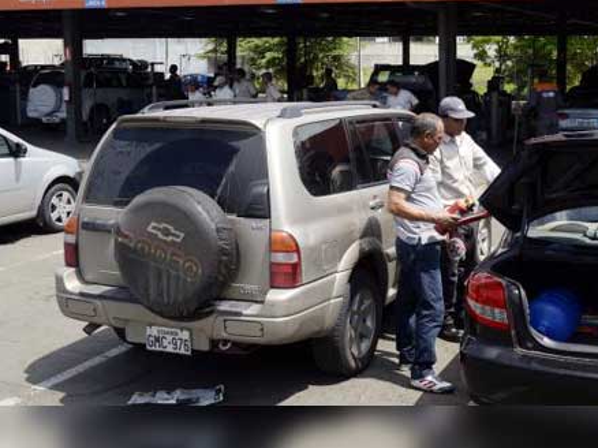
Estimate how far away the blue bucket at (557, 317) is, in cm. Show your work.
Edge pixels: (557, 287), (557, 341)
True size ≈ 29.7 cm
Apparent size = 341 - 287 = 54 px
Focal length ≈ 810 px
Depth = focal length * true size / apparent size = 810 * 29.7 / 54 = 445.5 cm
